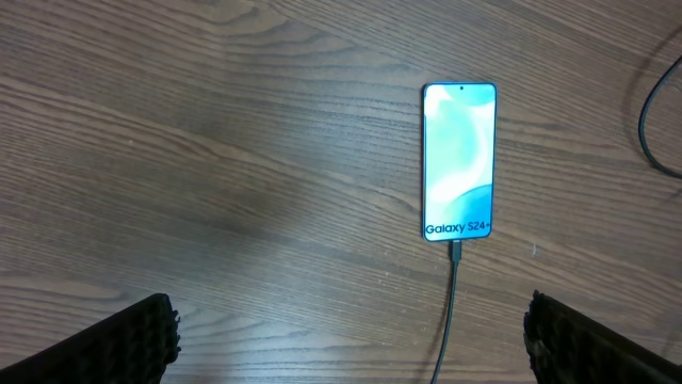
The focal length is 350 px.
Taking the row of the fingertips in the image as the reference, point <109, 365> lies below it.
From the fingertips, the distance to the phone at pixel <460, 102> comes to 29.2cm.
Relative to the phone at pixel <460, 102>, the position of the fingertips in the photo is lower.
